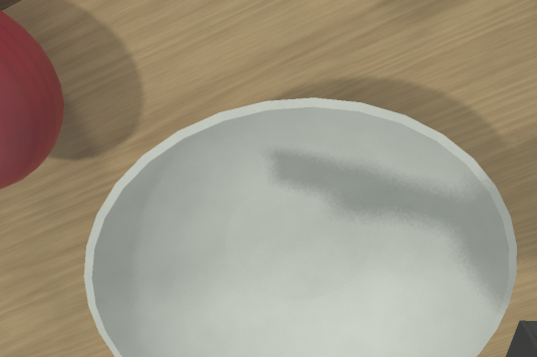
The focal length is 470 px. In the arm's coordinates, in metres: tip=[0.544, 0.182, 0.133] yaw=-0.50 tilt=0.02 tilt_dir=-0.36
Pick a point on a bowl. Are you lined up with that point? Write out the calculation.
Bowl: pixel (300, 265)
Spot straight below the gripper: (258, 137)
Error right in the image ≈ 0.019 m
Error up in the image ≈ -0.075 m
Image right, in the arm's axes = (cos(yaw), sin(yaw)) = (cos(-0.50), sin(-0.50)) = (0.878, -0.479)
Image up, in the arm's axes = (-sin(yaw), cos(yaw)) = (0.479, 0.878)
Move = error right × image right + error up × image up = 0.019 × (0.878, -0.479) + (-0.075) × (0.479, 0.878) = (-0.019, -0.075) m
New position = tip + move = (0.544, 0.182) + (-0.019, -0.075) = (0.525, 0.107) m
Distance to move = √((-0.019)² + (-0.075)²) = 0.077 m
Lined up (within 0.02 m)? 0.077 ≥ 0.02, so no
